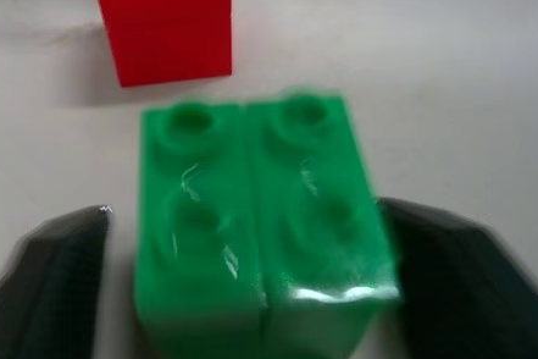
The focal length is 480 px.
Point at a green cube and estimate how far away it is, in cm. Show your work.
Position in the image: (255, 244)
Edges: (138, 239), (386, 227)
Span in pixels = √((386 - 138)² + (239 - 227)²) = 248 px
Real span ≈ 3.7 cm
Depth = focal length × real span / span in pixels = 480 × 3.7 / 248 = 7.2 cm
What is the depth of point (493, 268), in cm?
7.2
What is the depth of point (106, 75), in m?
0.13
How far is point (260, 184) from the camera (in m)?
0.07
